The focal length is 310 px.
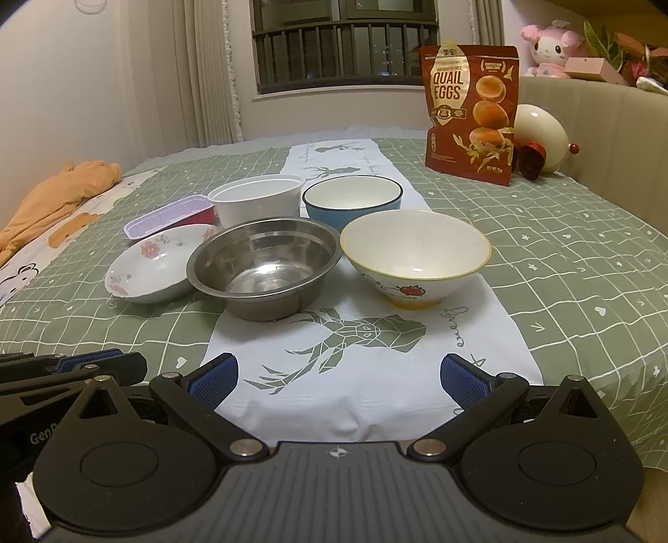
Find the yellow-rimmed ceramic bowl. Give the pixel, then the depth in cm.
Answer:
(416,259), 35.8 cm

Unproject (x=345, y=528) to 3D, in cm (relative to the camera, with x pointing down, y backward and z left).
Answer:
(3.8, -3.7, -0.1)

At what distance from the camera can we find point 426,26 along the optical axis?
1705mm

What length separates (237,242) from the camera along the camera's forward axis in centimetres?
37.8

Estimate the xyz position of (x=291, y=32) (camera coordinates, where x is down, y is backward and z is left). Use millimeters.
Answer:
(-1939, -1832, 366)

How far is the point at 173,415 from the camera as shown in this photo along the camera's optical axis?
6.5cm

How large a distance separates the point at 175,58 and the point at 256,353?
8.769 feet

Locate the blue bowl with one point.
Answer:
(353, 201)

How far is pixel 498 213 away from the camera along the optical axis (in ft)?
1.641

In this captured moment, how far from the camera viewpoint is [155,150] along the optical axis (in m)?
1.690

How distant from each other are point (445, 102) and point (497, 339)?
0.662 m

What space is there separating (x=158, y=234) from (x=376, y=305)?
0.374 meters

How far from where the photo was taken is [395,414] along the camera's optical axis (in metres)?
0.219

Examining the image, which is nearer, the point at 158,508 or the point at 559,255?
the point at 158,508

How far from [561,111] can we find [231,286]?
3.548 ft

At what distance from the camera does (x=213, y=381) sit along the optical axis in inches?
4.21

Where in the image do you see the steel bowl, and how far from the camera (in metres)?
(263, 267), 0.379 metres

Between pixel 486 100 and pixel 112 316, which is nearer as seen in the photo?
pixel 112 316

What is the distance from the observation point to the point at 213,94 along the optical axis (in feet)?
6.507

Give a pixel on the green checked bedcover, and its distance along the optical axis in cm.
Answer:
(585,267), 34.3 cm

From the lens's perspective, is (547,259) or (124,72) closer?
(547,259)
